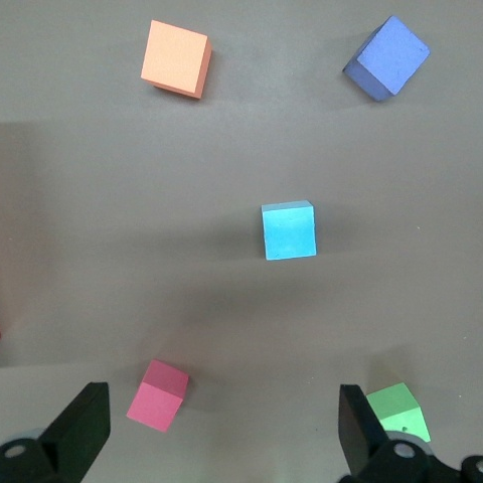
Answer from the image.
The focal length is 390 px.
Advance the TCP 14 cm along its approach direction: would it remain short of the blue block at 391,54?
Yes.
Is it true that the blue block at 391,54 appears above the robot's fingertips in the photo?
Yes.
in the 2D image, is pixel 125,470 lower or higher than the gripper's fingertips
Lower.
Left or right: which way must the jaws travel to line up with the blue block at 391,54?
right
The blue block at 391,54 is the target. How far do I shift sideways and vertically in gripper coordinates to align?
16.2 cm right, 24.5 cm up.
